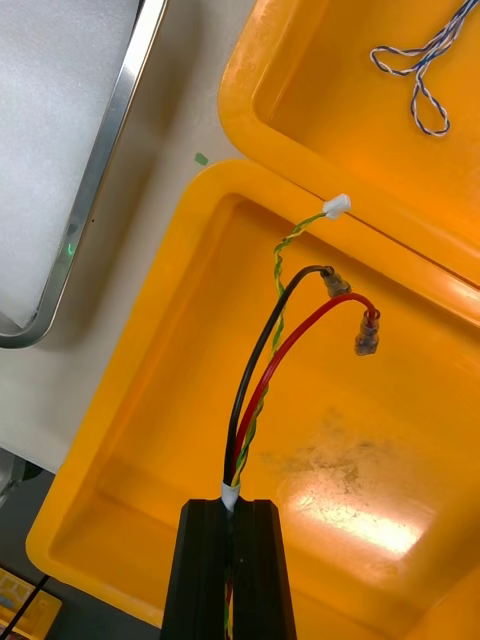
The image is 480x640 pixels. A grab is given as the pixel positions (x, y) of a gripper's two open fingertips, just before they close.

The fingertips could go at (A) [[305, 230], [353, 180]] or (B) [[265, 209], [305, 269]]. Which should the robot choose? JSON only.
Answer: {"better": "A", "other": "misses"}

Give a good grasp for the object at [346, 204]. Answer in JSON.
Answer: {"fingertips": [[310, 179], [347, 233]]}

